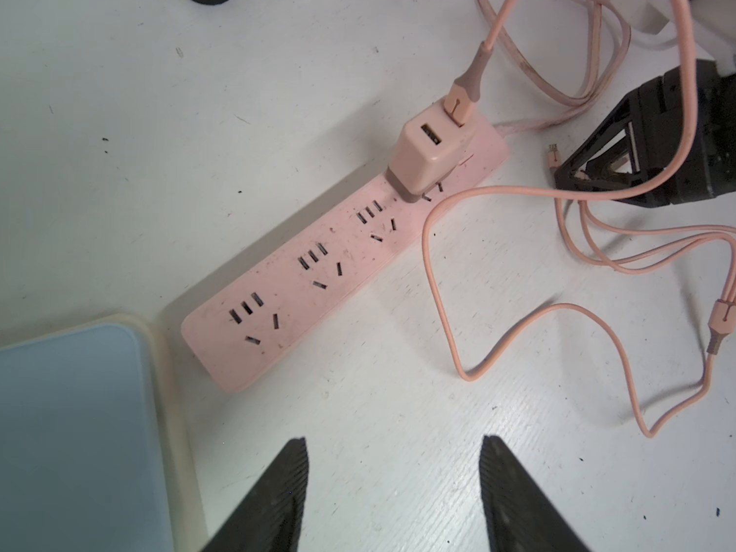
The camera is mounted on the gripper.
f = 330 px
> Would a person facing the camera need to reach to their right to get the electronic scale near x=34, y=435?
yes
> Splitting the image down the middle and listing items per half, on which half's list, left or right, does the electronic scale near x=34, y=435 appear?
left
